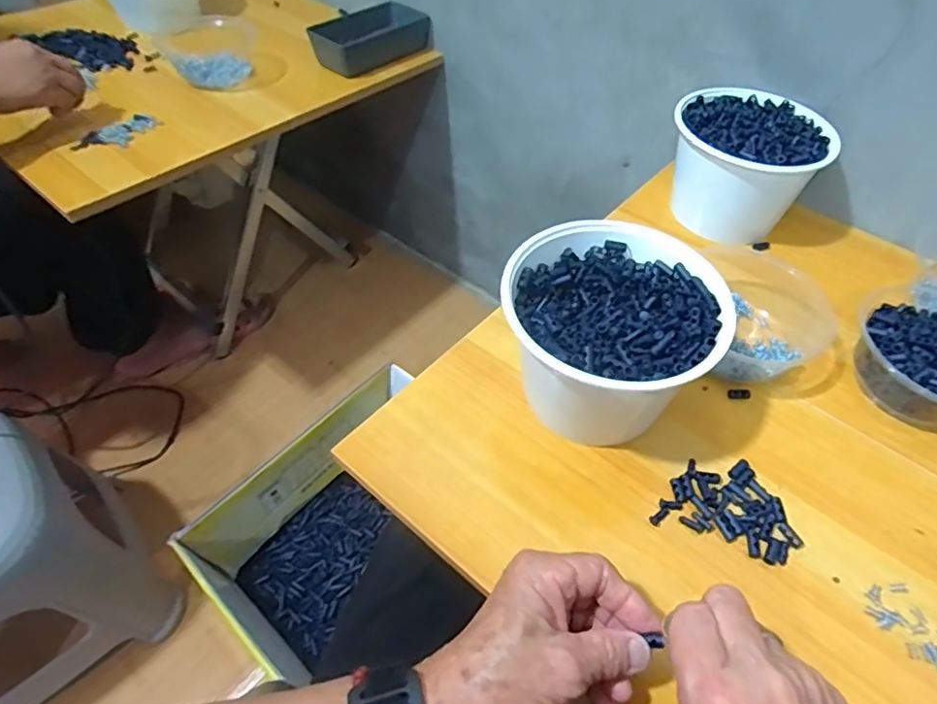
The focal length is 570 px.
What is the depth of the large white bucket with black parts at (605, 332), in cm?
46.3
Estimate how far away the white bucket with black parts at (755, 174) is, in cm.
65.6
